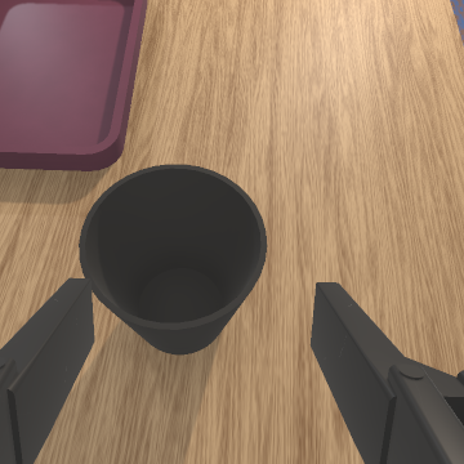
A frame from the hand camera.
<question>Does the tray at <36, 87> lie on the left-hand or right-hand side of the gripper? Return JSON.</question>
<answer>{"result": "left"}</answer>
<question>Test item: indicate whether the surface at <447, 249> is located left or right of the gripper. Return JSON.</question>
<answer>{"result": "right"}</answer>
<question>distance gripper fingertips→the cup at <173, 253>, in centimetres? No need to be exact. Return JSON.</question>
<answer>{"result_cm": 15}</answer>
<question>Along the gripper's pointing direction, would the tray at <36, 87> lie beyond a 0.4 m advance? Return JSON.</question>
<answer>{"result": false}</answer>
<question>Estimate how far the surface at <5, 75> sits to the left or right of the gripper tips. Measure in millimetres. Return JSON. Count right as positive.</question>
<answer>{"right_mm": -189}</answer>
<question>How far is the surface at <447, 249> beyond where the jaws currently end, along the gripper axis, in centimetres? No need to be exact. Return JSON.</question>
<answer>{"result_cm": 18}</answer>
